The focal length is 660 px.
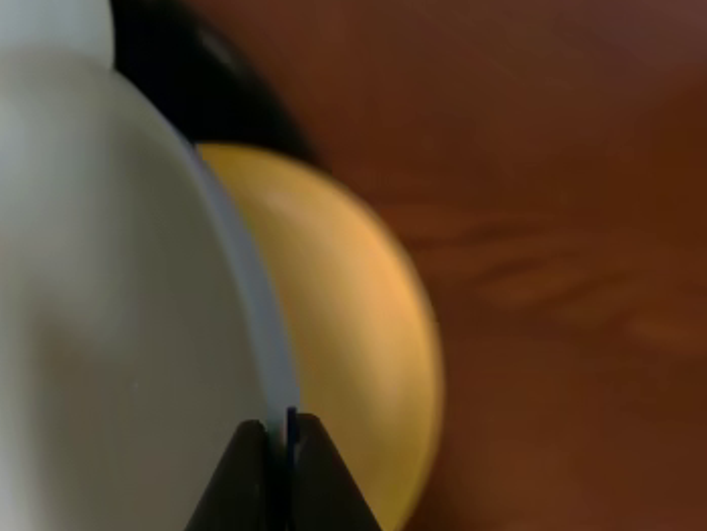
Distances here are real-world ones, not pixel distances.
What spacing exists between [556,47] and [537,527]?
11.84 inches

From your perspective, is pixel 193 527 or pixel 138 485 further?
pixel 138 485

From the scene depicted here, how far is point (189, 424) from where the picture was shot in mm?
118

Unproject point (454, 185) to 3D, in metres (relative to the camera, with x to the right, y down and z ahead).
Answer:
(0.056, -0.046, 0.383)

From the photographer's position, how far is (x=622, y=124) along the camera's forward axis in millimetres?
479

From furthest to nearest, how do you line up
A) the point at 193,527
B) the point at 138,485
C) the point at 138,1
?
the point at 138,1 > the point at 138,485 > the point at 193,527

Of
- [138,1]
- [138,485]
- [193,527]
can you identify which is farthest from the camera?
[138,1]

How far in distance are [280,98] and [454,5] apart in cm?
15.1

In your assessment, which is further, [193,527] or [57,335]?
[57,335]

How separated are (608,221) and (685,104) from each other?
0.487ft

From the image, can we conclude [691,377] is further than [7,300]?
Yes

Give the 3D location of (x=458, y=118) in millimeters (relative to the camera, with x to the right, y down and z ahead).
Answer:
(60, -87, 394)

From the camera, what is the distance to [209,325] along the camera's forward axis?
118 millimetres

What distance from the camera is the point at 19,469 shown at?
13.0 cm

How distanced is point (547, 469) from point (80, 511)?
0.994 ft

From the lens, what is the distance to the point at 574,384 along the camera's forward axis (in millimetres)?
402

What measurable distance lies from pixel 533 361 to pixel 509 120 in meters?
0.146

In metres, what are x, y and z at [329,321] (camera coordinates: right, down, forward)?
(-0.012, 0.025, 0.299)

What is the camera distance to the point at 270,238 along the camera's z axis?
289 millimetres

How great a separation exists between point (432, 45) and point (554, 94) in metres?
0.099

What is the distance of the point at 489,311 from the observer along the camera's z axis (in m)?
0.377

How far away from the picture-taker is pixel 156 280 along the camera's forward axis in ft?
0.395

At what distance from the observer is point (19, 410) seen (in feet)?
0.429
